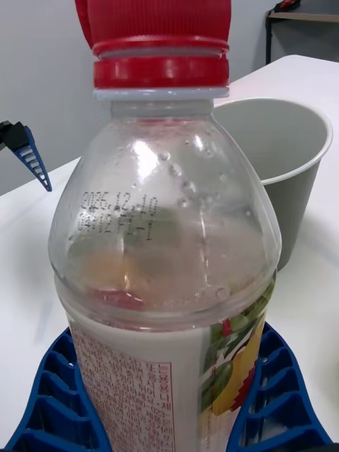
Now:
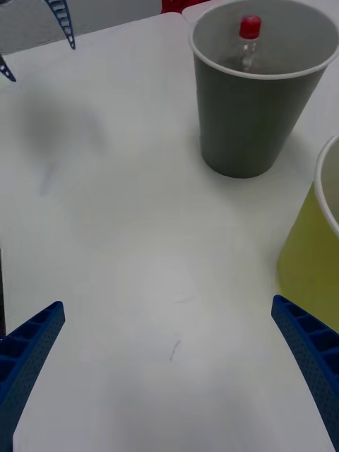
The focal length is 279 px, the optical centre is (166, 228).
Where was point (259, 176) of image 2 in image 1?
[280, 272]
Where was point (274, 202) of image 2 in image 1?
[308, 302]
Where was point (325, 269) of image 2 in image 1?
out of view
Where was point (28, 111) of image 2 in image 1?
[22, 248]
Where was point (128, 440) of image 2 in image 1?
out of view
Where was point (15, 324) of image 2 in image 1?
out of view
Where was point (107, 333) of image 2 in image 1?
out of view
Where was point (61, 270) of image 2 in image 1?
out of view
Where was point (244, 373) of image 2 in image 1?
out of view
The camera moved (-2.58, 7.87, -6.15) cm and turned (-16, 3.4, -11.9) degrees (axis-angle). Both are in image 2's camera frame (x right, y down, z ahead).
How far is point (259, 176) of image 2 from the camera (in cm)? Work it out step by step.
In image 1: (280, 272)
Lens distortion: small
Corrected for the turn = (280, 272) rotated by (16, -3.4, 11.9) degrees = (256, 214)
Parallax in y = 214 − 176 = 38 px
Pixels from centre = 214 − 228 = -14 px
Depth = (focal length × move down − pixels from centre × move ahead) ÷ parallax = (279 × 7.87 − (-14) × (-6.15)) ÷ 38 = (2195.73 − 86.1) ÷ 38 = 2109.63 ÷ 38 = 55.5 cm
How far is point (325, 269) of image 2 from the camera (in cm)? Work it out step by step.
In image 1: out of view, so can't triangulate
Estimated depth ≈ 28.6 cm
